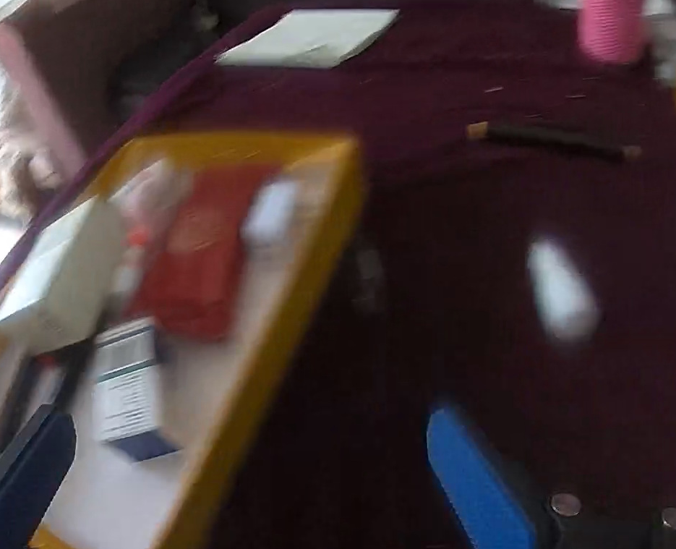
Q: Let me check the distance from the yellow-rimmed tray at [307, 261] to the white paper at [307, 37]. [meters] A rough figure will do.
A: Somewhere around 0.43 m.
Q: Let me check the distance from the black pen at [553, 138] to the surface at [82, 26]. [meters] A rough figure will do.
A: Somewhere around 1.41 m.
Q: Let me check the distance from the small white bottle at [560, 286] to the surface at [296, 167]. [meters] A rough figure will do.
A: Somewhere around 0.21 m.
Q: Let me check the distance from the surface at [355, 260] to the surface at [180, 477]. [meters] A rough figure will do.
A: Somewhere around 0.18 m.
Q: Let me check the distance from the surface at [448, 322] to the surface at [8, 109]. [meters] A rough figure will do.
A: Somewhere around 1.73 m.
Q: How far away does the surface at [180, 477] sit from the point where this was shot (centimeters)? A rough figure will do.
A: Close to 22 cm.
